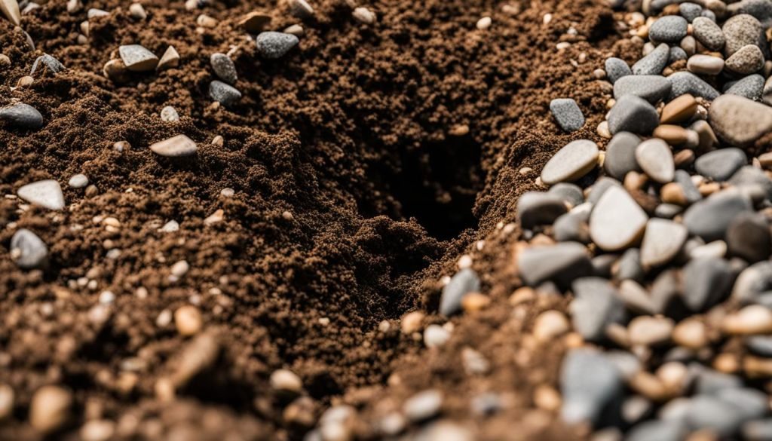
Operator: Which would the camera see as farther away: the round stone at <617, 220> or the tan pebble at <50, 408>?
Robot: the round stone
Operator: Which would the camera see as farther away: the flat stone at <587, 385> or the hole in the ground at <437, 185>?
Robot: the hole in the ground
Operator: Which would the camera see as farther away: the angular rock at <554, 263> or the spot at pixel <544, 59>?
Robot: the spot at pixel <544, 59>
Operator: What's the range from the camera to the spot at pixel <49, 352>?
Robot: 11.6 inches
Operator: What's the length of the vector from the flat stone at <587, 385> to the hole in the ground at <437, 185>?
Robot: 7.1 inches
